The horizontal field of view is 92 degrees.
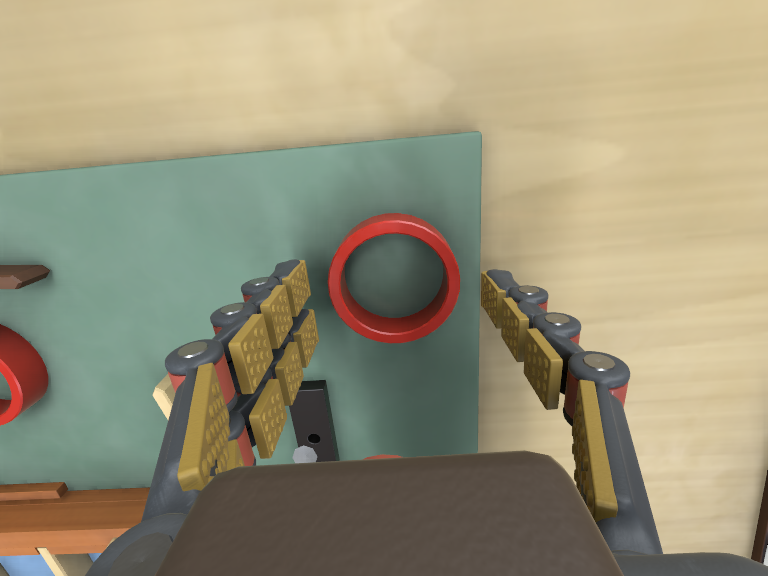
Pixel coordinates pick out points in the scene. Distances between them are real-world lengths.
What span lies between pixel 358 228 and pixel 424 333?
67mm

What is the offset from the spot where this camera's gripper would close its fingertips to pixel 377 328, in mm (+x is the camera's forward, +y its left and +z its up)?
(38, 9, -13)

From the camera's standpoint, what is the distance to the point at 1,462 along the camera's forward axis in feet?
0.905

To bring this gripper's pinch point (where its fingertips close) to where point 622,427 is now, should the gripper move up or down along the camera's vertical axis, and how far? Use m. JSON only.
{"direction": "down", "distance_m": 0.023}

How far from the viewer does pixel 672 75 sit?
0.597ft

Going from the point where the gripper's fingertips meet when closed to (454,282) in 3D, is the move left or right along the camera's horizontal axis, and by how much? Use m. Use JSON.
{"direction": "right", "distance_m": 0.031}

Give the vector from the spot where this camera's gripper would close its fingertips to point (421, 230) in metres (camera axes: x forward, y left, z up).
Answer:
(0.013, -0.013, 0.038)

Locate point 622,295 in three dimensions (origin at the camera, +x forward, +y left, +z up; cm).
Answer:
(22.7, -14.5, -0.5)

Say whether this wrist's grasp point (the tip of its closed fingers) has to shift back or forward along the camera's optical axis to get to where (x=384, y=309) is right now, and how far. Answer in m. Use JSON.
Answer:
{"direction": "forward", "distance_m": 0.052}

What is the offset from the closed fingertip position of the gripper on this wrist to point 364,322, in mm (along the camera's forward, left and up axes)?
(37, 16, -9)

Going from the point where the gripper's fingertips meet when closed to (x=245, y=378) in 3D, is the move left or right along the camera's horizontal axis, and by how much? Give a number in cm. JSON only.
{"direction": "left", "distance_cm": 4.7}

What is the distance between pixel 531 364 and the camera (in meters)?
0.122

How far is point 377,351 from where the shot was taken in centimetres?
23.2

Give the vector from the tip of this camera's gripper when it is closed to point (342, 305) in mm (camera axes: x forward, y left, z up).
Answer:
(30, 28, 0)

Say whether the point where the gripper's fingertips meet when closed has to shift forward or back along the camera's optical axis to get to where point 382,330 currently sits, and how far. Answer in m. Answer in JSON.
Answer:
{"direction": "forward", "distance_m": 0.038}

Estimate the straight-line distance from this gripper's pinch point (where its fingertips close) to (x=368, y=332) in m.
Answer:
0.041

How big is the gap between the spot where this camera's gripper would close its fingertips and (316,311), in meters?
0.071

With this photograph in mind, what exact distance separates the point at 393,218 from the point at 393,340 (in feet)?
0.219

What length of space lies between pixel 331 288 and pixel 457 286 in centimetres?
6.5

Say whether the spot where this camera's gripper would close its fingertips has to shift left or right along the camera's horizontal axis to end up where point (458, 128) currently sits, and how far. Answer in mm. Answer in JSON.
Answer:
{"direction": "right", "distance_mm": 33}
